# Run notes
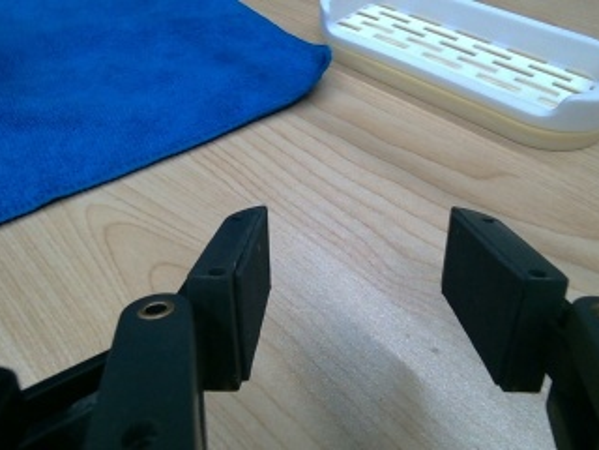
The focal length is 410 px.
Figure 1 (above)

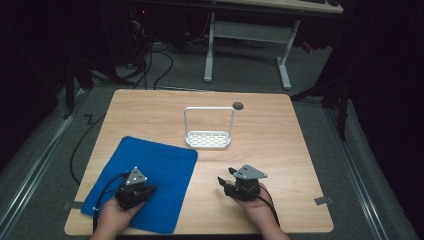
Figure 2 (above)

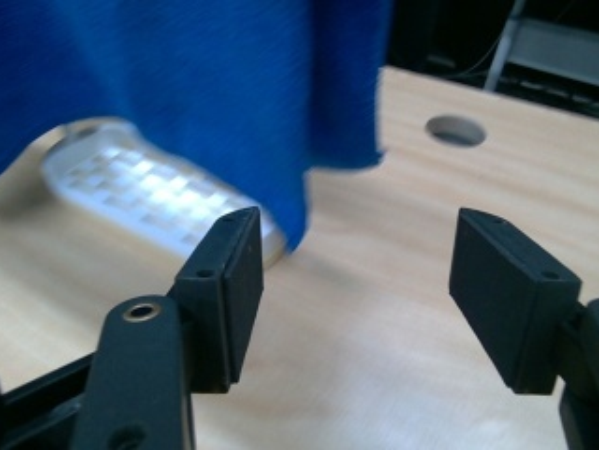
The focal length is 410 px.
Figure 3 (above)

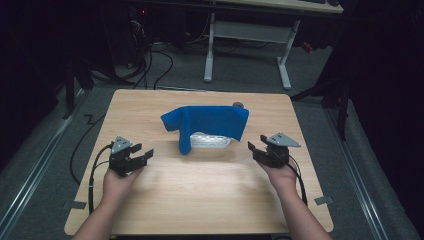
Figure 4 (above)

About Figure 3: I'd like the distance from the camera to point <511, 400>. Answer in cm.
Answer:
I'd say 17.4 centimetres.
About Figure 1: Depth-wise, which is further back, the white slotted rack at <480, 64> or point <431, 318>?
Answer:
Looks like the white slotted rack at <480, 64>.
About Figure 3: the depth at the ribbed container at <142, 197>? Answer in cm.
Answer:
Around 25.3 centimetres.
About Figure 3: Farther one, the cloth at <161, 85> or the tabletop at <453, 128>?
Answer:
That would be the tabletop.
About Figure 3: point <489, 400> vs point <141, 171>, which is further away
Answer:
Point <141, 171>, by depth.
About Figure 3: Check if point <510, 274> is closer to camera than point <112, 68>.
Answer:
Yes.
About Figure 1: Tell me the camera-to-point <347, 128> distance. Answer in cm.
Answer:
It's about 19.4 centimetres away.
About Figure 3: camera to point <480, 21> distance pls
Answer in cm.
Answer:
It's about 163.0 centimetres away.
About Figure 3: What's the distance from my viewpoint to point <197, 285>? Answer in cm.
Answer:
7.4 centimetres, roughly.
